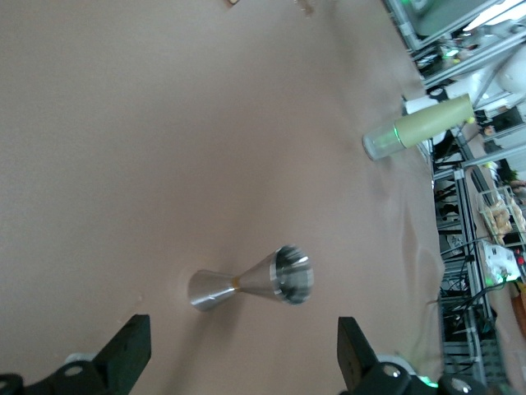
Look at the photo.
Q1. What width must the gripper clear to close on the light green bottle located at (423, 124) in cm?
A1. 6.4

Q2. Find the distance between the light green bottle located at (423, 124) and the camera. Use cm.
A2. 68.9

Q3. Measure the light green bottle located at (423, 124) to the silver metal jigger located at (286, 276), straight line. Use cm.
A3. 57.8

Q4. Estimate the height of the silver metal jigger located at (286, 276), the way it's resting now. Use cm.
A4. 10.8

